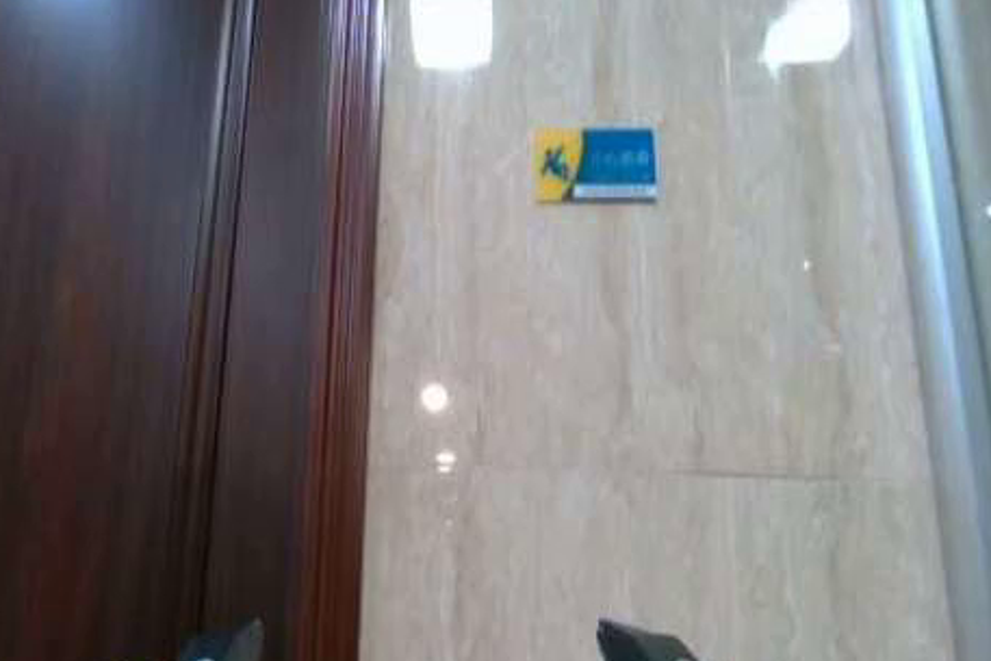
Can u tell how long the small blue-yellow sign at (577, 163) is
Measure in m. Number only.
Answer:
0.127
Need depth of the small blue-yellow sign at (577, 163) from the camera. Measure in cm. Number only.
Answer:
75.2
